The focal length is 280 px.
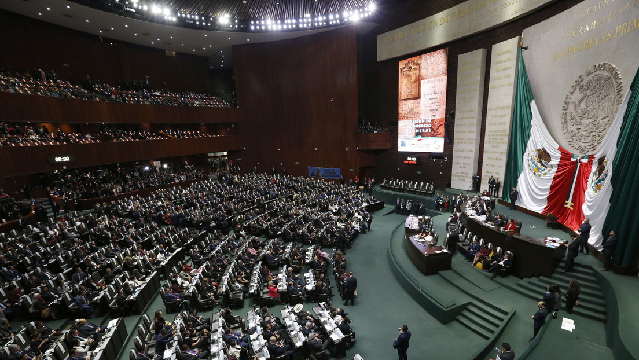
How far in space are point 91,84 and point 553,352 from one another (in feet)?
88.1

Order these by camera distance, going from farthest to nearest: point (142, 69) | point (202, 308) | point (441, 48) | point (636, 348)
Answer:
point (142, 69) → point (441, 48) → point (202, 308) → point (636, 348)

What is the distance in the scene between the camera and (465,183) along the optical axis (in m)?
18.3

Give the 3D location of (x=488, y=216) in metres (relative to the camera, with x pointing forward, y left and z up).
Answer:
(10.77, -6.51, -1.40)

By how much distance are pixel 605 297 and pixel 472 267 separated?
3280mm

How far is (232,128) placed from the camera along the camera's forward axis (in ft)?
95.2

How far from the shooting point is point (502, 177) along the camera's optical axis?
1536 cm

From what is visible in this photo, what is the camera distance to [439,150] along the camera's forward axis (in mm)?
19688

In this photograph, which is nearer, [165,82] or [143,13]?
[143,13]

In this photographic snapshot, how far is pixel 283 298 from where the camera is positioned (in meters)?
8.91

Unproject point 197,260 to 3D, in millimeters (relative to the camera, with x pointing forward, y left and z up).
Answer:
(10586, 4620, -3062)

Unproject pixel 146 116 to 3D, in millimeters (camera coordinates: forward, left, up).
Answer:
(22016, 13626, 5044)

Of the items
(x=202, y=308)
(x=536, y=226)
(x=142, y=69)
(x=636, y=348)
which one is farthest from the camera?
(x=142, y=69)

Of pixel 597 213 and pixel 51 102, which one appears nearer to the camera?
pixel 597 213

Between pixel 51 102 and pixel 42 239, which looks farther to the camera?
pixel 51 102

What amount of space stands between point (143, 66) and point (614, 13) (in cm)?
3119

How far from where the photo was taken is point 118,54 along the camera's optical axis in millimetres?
24031

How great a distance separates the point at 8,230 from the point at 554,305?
19.7 meters

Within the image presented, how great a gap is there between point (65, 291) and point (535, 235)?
1515 cm

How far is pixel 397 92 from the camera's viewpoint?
22297 millimetres

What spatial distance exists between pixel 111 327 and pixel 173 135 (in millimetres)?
20472

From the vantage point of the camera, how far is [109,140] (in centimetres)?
1945

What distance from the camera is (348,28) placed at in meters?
23.3
